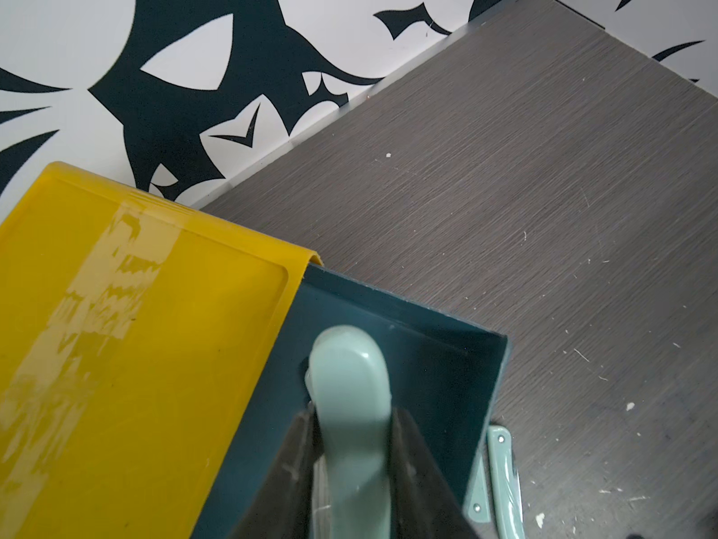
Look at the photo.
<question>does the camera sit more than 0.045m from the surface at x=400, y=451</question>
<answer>Yes</answer>
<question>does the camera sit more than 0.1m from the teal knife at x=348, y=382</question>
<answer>No</answer>
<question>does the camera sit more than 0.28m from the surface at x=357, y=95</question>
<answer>Yes</answer>
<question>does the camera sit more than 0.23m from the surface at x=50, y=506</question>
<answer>No</answer>
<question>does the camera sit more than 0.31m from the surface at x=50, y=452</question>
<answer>No</answer>
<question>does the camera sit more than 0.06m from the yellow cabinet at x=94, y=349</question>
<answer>Yes</answer>
